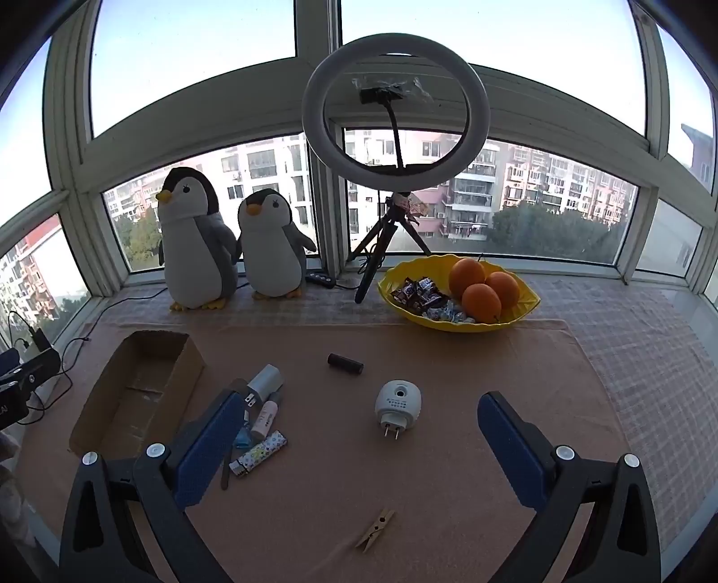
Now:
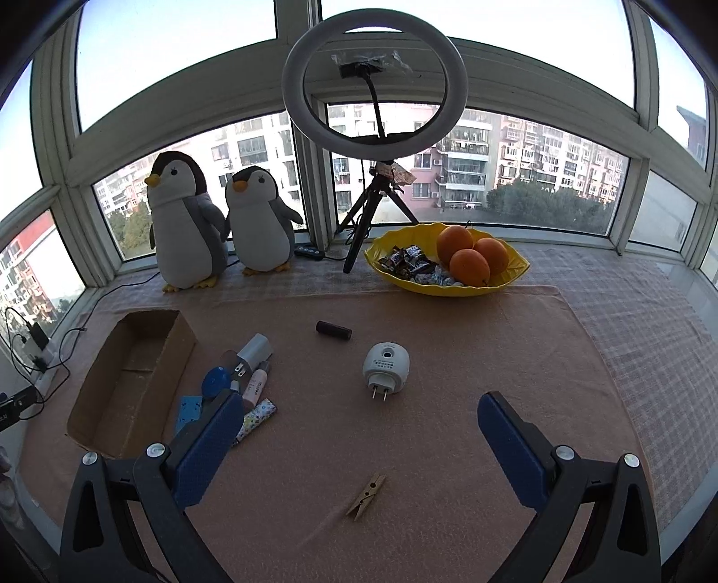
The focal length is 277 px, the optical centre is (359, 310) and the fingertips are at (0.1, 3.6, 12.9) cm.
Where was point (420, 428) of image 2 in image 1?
[429, 465]
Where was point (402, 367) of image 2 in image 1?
[414, 406]
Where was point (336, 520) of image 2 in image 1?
[344, 552]
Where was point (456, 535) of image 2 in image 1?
[460, 566]
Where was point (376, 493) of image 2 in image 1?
[384, 527]
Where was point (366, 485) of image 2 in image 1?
[375, 520]
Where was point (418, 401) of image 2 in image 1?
[427, 439]
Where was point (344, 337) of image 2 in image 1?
[356, 371]
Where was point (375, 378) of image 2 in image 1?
[388, 417]
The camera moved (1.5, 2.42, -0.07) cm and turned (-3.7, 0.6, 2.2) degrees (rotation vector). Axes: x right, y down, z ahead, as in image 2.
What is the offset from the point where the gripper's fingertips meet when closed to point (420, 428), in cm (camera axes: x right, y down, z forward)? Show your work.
In image 1: (429, 465)
Lens distortion: too large to triangulate
Estimated depth ≈ 29.3 cm
Right of the camera ≈ 7.0 cm
Down from the camera ≈ 13.5 cm
Offset = (right, down, depth) − fingertips = (7.0, 13.5, 29.3) − (0.1, 3.6, 12.9) = (6.9, 9.9, 16.4) cm
Would closing now pinch that exact spot? no
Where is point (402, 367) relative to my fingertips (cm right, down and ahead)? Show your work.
In image 1: (414, 406)
Lens distortion: too large to triangulate
Estimated depth ≈ 30.8 cm
Right of the camera ≈ 4.9 cm
Down from the camera ≈ 6.5 cm
Offset = (right, down, depth) − fingertips = (4.9, 6.5, 30.8) − (0.1, 3.6, 12.9) = (4.8, 2.9, 17.9) cm
Would closing now pinch that exact spot? no
